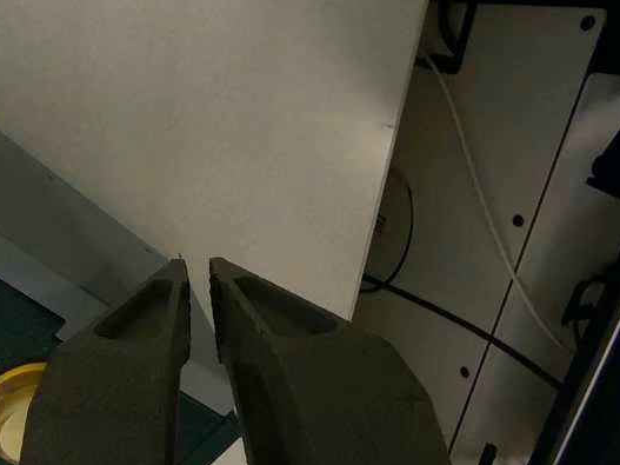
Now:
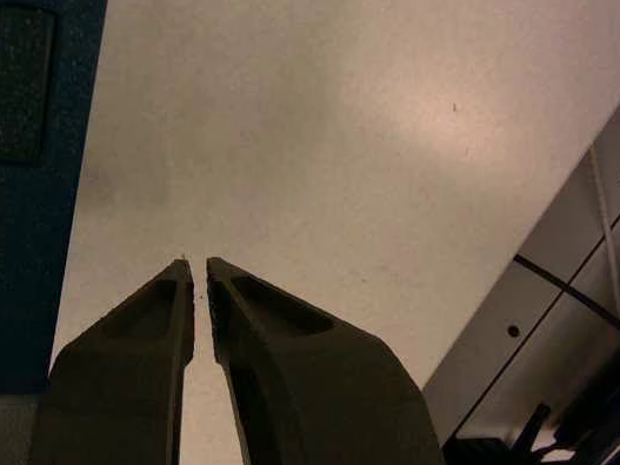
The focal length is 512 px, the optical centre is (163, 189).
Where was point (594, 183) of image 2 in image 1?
[491, 231]
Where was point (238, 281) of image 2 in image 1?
on the gripper
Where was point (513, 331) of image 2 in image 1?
[464, 372]
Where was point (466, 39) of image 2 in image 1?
[194, 241]
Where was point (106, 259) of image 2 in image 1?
out of view
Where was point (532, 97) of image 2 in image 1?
[279, 256]
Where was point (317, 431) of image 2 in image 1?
on the gripper
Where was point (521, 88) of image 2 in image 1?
[265, 254]
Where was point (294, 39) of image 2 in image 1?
hidden
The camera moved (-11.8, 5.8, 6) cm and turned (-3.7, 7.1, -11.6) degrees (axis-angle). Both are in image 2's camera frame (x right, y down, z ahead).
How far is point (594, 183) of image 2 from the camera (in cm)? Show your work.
Same point in image 1: (491, 231)
Lens distortion: too large to triangulate
Estimated depth ≈ 37.8 cm
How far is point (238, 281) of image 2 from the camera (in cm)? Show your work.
Same point in image 1: it moves with the camera, so can't triangulate
Estimated depth ≈ 11.5 cm
